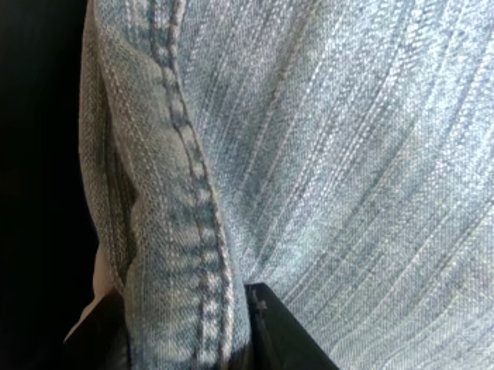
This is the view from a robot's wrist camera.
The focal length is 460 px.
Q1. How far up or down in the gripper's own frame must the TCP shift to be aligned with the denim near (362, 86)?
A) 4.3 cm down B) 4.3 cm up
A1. B

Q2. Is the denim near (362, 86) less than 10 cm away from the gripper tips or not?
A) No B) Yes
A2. B

